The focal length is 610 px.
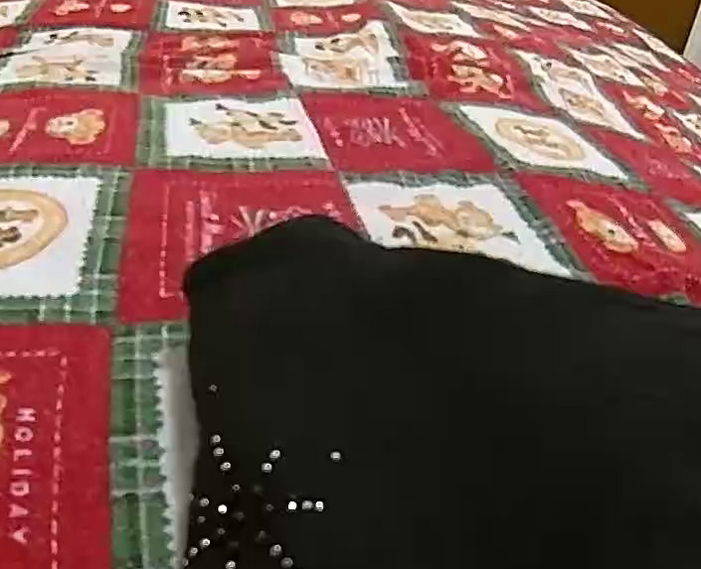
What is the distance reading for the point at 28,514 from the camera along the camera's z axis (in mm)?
109

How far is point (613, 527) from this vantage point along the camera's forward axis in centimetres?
11.9

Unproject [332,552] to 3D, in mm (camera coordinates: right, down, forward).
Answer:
(-3, 51, 109)

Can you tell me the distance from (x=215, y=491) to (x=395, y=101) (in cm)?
27.7

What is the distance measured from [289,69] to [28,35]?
19.7 centimetres

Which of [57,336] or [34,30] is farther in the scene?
[34,30]

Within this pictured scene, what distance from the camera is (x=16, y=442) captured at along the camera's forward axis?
12.2 cm

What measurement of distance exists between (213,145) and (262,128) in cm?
3.2

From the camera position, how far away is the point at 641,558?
114 mm

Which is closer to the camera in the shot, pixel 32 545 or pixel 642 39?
pixel 32 545

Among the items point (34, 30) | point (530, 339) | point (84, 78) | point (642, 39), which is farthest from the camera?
point (642, 39)

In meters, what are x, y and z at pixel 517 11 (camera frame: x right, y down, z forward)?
(0.230, -0.378, 0.745)

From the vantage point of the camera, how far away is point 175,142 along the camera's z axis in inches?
10.15

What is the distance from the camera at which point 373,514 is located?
0.116m

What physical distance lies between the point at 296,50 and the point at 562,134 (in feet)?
0.612

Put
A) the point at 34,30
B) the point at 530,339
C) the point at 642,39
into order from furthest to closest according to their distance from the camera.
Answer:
the point at 642,39, the point at 34,30, the point at 530,339

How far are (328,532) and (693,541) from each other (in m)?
0.086

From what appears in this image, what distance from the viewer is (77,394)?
0.138 metres

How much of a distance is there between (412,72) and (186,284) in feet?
0.913

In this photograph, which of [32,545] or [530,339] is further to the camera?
[530,339]

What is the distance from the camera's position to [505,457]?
131mm

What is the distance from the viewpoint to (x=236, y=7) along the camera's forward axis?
0.505 metres

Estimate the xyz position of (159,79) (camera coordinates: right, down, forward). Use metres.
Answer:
(-0.103, -0.122, 0.323)
